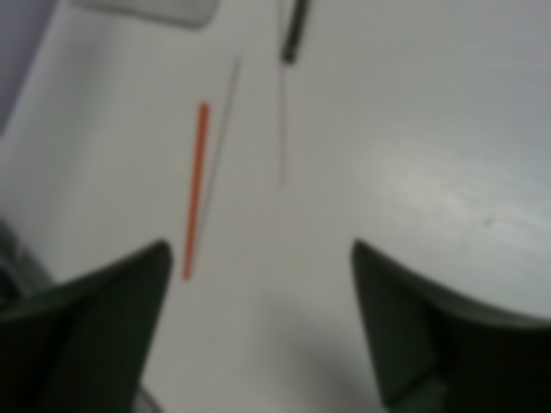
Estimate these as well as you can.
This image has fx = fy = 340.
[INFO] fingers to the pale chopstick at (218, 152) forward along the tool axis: 185 mm.
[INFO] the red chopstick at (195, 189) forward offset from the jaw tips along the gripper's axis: 158 mm.
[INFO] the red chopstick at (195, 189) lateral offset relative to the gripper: 78 mm left.
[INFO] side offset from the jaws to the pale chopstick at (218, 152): 54 mm left.
